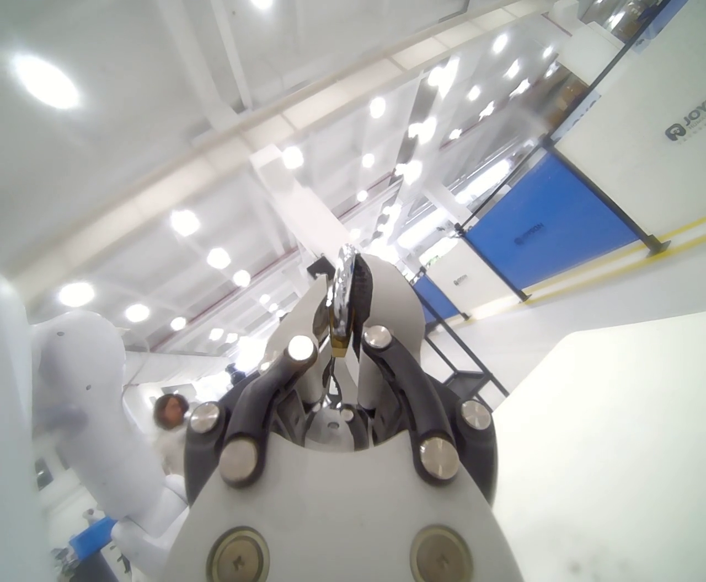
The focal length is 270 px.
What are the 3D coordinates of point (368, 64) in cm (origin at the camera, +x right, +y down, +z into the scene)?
(33.8, -345.2, 415.1)

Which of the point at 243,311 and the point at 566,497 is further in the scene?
the point at 243,311

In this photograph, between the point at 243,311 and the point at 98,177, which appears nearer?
the point at 98,177

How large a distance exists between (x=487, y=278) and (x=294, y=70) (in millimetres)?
3901

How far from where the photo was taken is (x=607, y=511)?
0.24 metres

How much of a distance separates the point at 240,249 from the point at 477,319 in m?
4.52

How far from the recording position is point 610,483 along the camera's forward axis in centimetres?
26.7

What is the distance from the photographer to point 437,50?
14.035 ft

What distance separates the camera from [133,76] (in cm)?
263.8

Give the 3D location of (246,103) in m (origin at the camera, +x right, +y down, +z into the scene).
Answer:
(-1.437, -2.495, 3.711)

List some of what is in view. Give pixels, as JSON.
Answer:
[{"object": "padlock", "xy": [345, 311]}]

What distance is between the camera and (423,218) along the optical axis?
7339mm

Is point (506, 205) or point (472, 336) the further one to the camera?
point (472, 336)

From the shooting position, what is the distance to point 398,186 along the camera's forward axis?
6.83 meters

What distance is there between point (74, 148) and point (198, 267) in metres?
2.64

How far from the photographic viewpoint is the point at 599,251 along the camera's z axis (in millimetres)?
2049

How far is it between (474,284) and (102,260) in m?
5.15

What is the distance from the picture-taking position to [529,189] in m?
2.19
